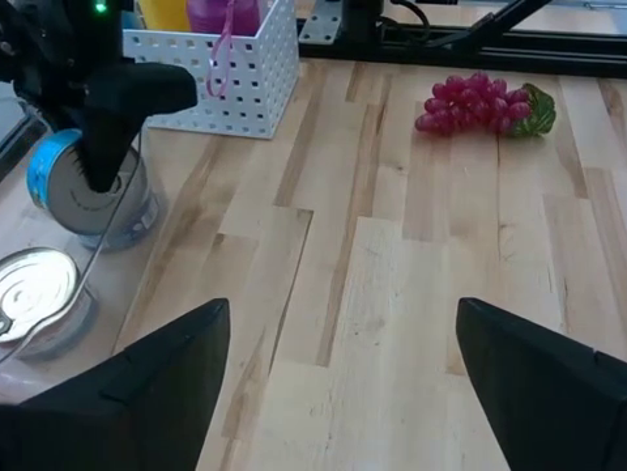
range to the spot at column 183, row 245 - 40.5 cm
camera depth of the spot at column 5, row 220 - 43.3 cm
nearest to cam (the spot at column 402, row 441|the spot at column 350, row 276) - The spot at column 402, row 441
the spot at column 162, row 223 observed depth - 42.3 cm
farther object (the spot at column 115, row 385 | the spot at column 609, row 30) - The spot at column 609, row 30
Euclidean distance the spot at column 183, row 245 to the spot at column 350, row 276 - 16.3 cm
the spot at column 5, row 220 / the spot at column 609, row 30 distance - 79.0 cm
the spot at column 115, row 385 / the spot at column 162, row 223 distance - 38.3 cm
